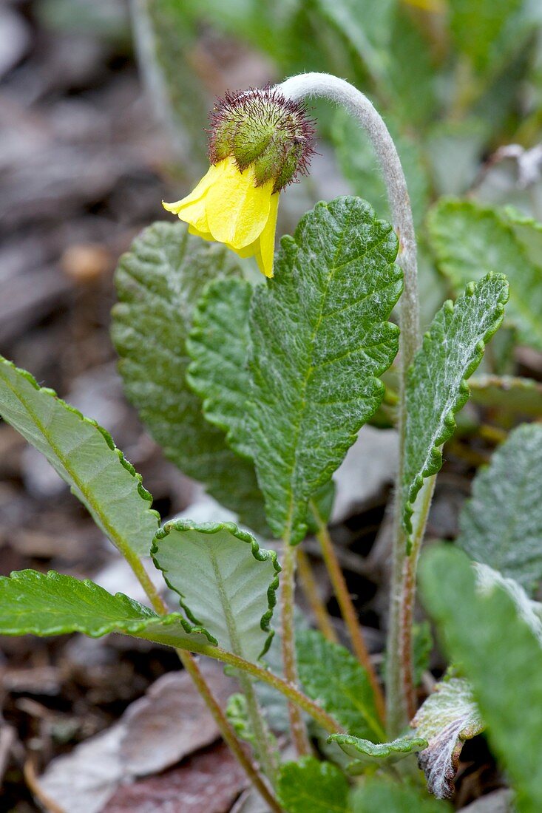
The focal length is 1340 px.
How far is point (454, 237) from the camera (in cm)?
20.0
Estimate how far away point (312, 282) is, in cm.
16.0
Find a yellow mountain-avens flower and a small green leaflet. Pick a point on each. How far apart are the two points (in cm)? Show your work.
Yellow mountain-avens flower: at (248, 172), depth: about 15.6 cm
Small green leaflet: at (319, 351), depth: about 16.1 cm
Gap across the image: about 2.2 cm
Depth gap = 16.1 - 15.6 = 0.5 cm
Total distance = sqrt(gap across the image^2 + depth gap^2) = sqrt(2.2^2 + 0.5^2) = 2.3 cm
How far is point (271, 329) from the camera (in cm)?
16.5
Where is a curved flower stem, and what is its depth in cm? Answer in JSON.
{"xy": [405, 351], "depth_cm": 16.5}
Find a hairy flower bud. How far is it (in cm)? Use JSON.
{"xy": [262, 135], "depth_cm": 15.6}
